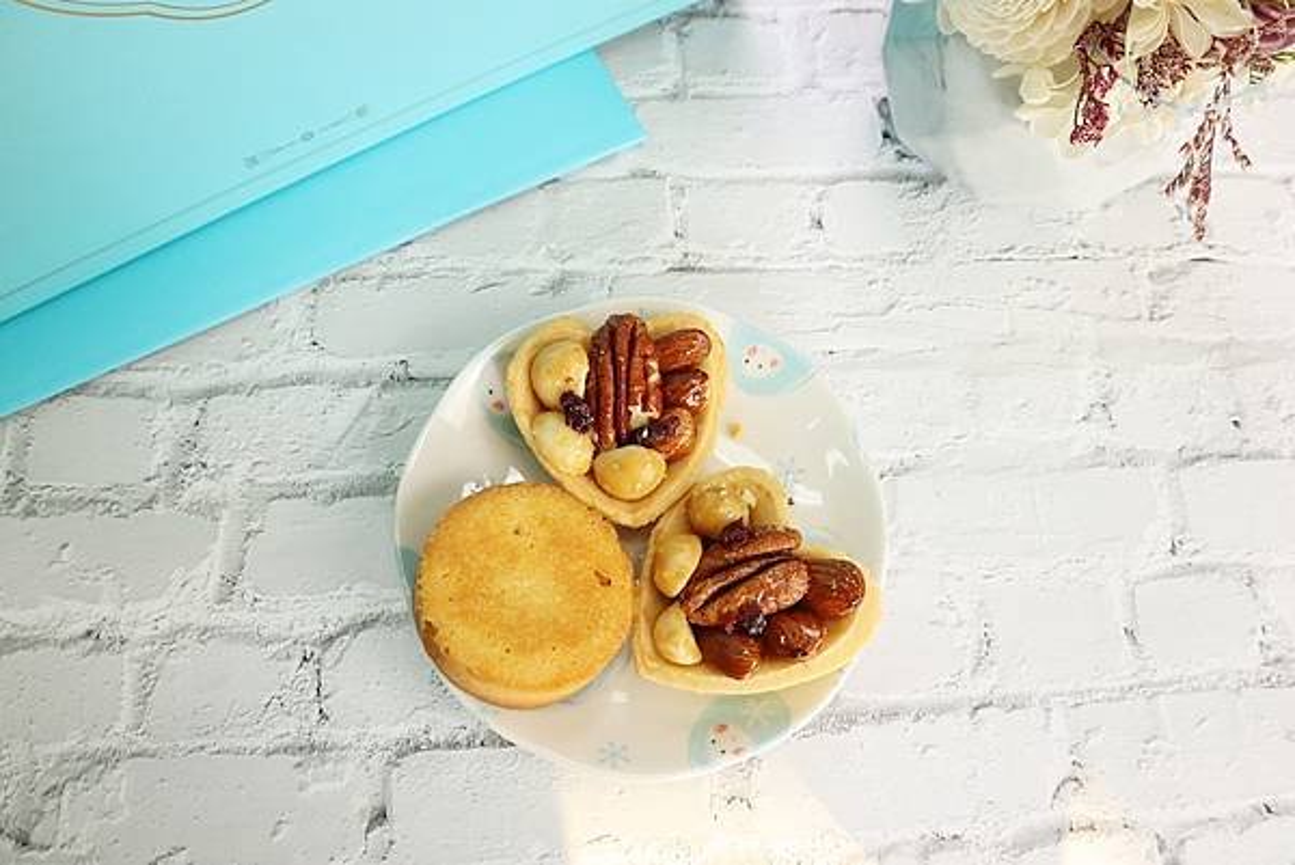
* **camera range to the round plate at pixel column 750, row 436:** 0.63 meters
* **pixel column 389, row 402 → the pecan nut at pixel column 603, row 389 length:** 0.07 meters
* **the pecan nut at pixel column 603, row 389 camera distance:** 0.61 meters
